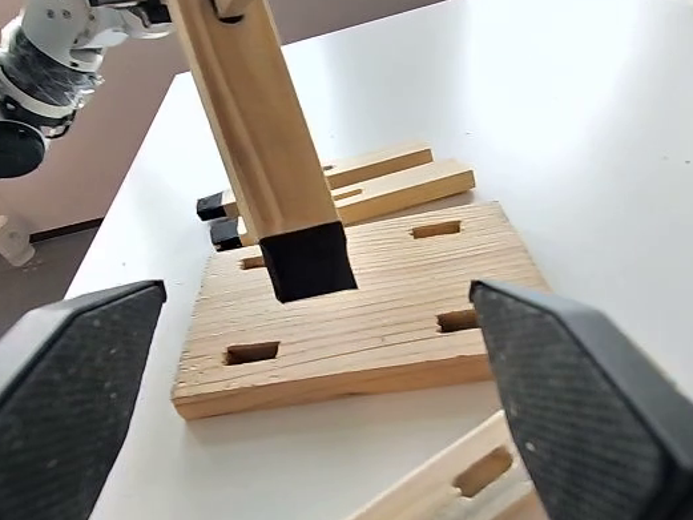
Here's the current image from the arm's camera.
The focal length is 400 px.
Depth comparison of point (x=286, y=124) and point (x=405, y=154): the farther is point (x=405, y=154).
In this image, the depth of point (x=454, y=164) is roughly 37 centimetres.
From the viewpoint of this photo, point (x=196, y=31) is 15 centimetres away.
